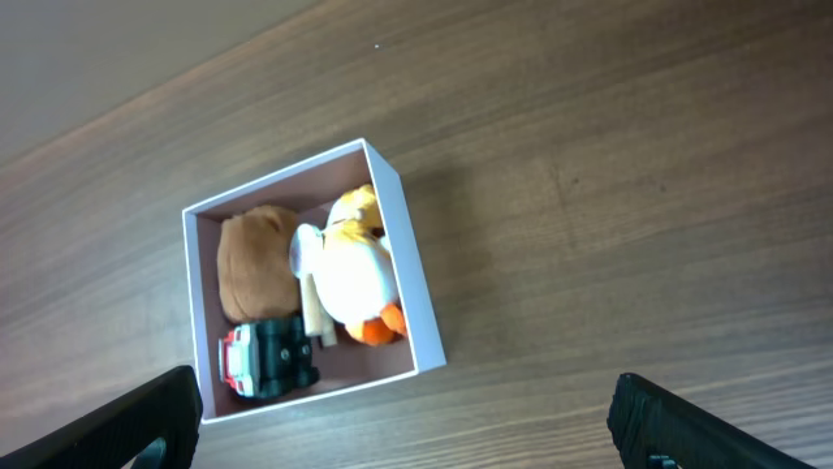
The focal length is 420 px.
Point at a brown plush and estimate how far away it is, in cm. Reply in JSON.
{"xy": [258, 282], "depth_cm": 36.2}
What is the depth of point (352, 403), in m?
0.397
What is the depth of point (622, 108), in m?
0.381
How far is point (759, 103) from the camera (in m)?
0.349
